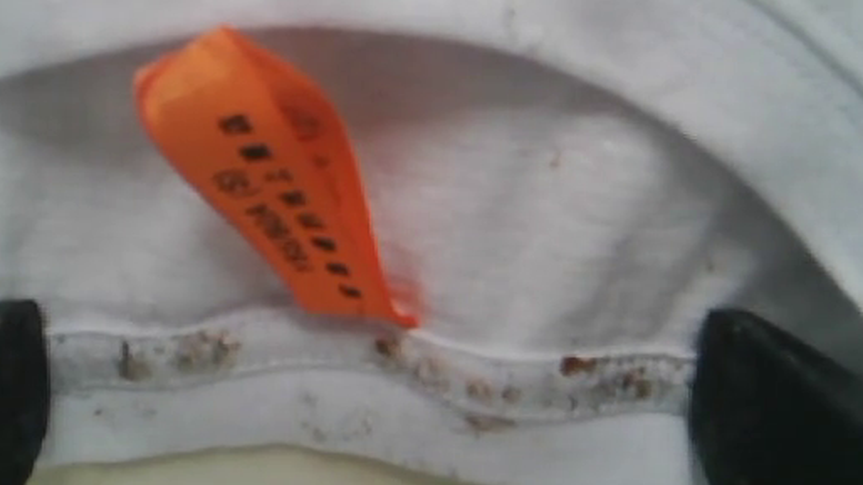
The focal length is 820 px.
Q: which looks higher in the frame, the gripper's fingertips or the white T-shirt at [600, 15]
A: In the frame, the white T-shirt at [600, 15] appears higher than the gripper's fingertips.
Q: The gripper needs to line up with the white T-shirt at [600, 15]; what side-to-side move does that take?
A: Roughly 23 millimetres to the right for the white T-shirt at [600, 15].
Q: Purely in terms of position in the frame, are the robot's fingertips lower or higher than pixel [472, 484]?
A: The robot's fingertips are higher in the frame.
